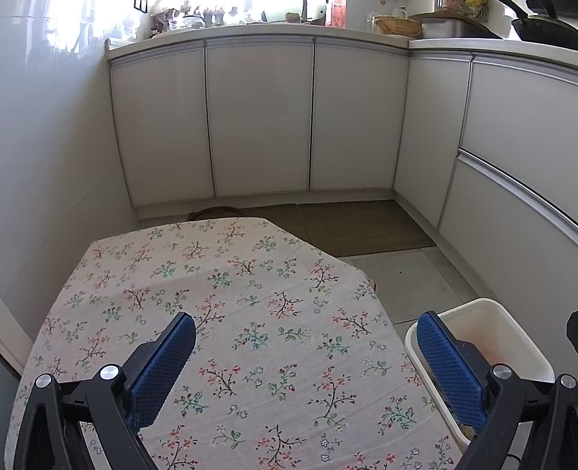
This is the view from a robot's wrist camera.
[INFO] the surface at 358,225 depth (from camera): 1098 mm
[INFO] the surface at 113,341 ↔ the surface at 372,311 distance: 404 mm
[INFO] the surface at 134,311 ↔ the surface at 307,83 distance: 930 mm
